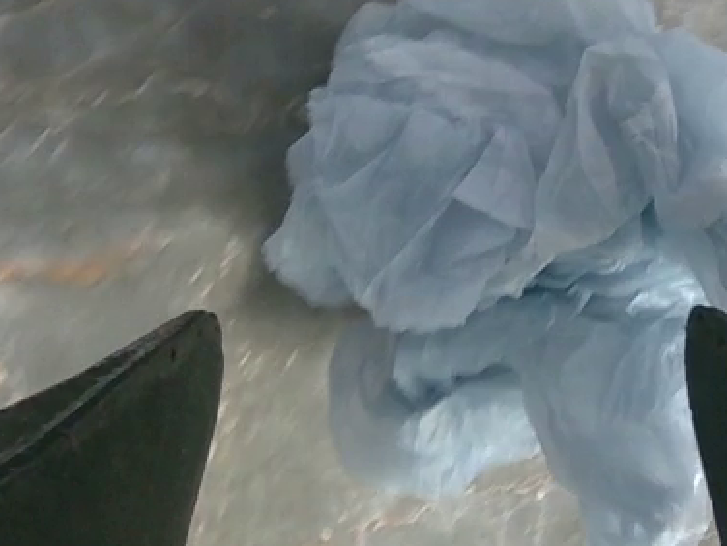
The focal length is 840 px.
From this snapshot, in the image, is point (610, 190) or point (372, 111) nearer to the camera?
point (610, 190)

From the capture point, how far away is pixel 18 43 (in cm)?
18.6

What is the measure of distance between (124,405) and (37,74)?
108 mm

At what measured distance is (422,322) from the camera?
0.570ft

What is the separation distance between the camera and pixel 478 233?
166mm

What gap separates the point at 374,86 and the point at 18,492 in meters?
0.120

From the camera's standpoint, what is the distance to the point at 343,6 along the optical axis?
0.212 m

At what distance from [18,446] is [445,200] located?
99 mm

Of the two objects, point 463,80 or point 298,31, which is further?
point 298,31

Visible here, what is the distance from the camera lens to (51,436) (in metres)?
0.095

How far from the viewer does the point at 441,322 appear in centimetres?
17.3

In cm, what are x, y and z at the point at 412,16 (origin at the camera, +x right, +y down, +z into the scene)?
(1.2, -5.9, 18.9)

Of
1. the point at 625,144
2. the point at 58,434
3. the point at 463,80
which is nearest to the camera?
the point at 58,434

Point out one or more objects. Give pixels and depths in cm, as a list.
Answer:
- blue bag (536,200): 16.0 cm

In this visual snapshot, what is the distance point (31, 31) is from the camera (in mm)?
187

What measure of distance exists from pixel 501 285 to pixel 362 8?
0.083 metres

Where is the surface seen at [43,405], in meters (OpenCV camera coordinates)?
(-0.037, 0.015, 0.105)

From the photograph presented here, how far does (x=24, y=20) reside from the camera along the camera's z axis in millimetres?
185
